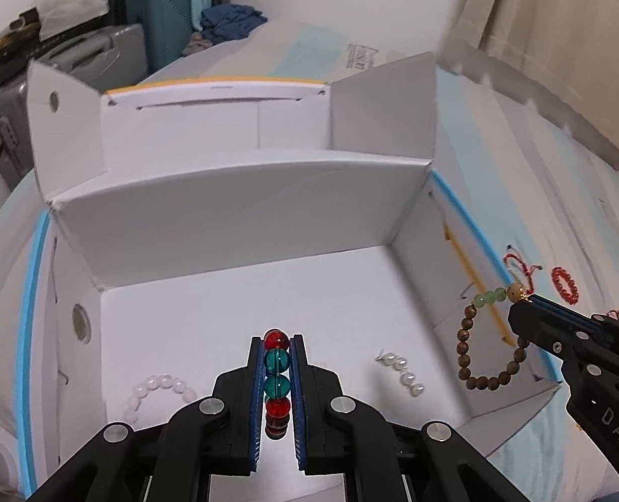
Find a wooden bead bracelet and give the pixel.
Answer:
[487,342]

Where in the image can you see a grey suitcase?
[77, 66]

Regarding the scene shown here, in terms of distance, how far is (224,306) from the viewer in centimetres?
27.5

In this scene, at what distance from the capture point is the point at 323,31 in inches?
36.33

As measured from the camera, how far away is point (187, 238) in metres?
0.25

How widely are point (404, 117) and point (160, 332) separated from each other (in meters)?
0.33

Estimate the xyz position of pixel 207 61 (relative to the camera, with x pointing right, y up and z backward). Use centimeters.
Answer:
(-25.8, 52.3, -69.6)

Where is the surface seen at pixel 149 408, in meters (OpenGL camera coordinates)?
(-0.127, -0.127, -0.201)

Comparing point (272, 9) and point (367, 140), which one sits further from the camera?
point (272, 9)

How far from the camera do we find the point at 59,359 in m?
0.14

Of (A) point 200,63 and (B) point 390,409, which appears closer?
(B) point 390,409

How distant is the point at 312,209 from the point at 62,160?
230 millimetres

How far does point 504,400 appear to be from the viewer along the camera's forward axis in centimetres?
21.1

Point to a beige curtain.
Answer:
(555, 20)

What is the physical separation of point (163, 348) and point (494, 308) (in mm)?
287

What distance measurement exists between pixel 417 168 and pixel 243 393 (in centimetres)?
26.0

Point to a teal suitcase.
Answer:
(165, 10)

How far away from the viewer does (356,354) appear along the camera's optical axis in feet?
0.89

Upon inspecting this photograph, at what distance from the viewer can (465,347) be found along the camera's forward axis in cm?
17.5

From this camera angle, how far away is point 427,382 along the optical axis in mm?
266

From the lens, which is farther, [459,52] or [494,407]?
[459,52]
